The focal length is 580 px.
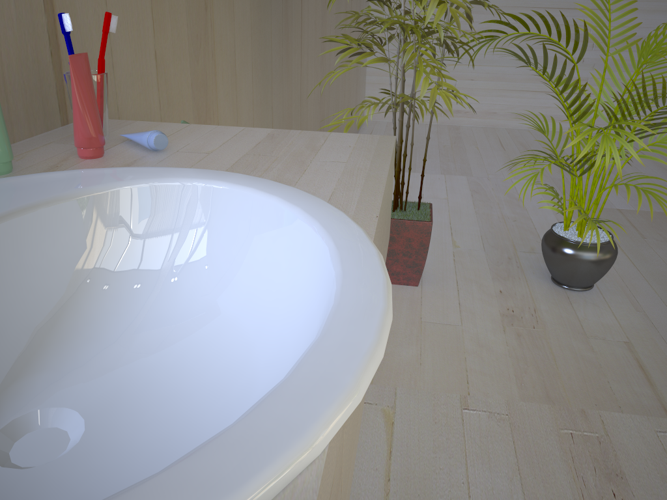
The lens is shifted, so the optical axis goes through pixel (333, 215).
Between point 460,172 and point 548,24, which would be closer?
point 548,24

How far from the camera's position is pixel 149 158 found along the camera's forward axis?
763mm

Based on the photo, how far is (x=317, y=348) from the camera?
0.34 m

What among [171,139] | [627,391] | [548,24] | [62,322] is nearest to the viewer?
[62,322]

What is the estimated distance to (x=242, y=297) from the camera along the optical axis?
0.58m

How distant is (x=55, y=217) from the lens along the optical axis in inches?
22.9

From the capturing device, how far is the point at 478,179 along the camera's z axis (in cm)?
338

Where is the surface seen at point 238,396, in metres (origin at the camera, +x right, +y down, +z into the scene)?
(-0.08, 0.15, 0.48)

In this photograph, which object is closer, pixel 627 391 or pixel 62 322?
pixel 62 322

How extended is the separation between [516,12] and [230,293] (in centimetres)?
577

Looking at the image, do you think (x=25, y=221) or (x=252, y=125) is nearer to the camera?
(x=25, y=221)

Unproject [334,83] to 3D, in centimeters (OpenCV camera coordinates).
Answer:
(1, -88, 385)

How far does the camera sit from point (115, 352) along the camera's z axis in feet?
1.90

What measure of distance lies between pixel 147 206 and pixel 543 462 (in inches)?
44.0

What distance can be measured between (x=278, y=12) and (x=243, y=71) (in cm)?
51

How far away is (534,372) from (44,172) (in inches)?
55.3

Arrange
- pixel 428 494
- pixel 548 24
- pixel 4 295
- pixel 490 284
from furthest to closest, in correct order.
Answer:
pixel 490 284, pixel 548 24, pixel 428 494, pixel 4 295

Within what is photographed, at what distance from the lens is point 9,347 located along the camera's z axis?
53 centimetres

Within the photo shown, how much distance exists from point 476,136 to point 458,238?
333 cm

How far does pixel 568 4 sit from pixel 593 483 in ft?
17.4

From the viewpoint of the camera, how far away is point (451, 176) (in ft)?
11.2

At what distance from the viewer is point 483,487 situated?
124 cm

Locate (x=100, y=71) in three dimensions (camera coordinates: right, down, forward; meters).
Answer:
(-0.33, -0.21, 0.83)
